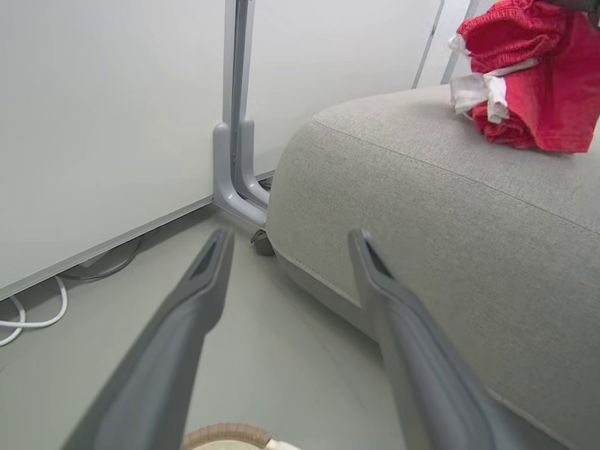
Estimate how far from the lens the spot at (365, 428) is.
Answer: 424 millimeters.
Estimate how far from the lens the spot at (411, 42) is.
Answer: 1181 millimeters.
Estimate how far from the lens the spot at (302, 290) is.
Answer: 612 millimeters.
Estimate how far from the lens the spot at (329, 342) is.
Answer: 527 millimeters.
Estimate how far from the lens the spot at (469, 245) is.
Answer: 313 millimeters.
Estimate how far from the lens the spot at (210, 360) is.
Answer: 471 millimeters.
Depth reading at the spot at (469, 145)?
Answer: 346 millimeters.
